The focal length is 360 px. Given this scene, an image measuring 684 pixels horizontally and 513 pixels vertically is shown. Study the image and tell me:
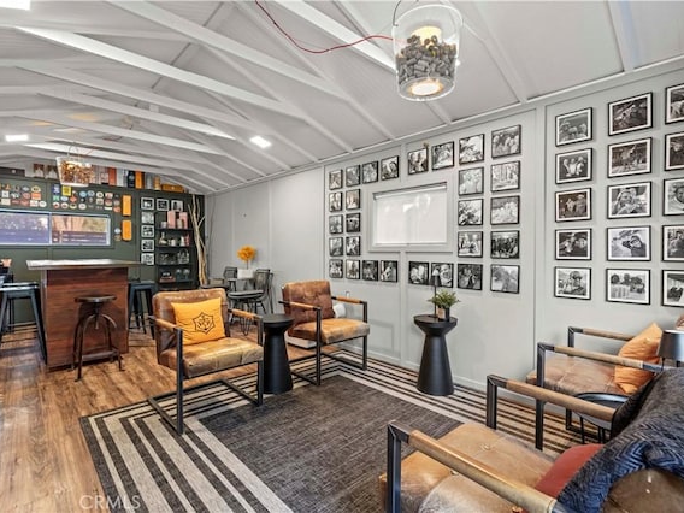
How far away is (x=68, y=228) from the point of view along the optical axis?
6603 mm

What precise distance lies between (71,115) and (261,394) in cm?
420

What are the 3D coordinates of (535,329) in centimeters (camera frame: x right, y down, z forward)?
(164, 62, 305)

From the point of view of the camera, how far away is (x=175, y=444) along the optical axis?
2.44 meters

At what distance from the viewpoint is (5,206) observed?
19.9ft

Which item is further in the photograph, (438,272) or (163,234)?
(163,234)

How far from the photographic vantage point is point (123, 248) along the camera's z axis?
7148 millimetres

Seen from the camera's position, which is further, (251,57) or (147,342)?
(147,342)

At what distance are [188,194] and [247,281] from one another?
9.75 ft

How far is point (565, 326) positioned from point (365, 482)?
6.57 feet

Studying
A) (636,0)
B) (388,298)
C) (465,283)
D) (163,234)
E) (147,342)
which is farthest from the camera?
(163,234)

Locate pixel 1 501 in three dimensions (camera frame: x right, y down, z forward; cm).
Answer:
(-176, 126, 187)

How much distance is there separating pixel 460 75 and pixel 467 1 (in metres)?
0.68

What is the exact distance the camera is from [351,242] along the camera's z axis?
4.65 m

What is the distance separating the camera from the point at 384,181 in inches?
166

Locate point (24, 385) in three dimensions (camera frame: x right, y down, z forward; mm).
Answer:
(-3013, 1230, 3436)

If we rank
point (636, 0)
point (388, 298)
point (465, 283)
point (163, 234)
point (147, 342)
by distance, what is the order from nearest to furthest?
1. point (636, 0)
2. point (465, 283)
3. point (388, 298)
4. point (147, 342)
5. point (163, 234)

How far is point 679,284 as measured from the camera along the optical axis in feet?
7.89

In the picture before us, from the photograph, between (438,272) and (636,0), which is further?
(438,272)

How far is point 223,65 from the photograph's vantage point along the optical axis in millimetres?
3751

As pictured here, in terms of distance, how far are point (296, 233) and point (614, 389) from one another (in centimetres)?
423

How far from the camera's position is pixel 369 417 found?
2.84 m

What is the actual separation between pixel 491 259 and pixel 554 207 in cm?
67
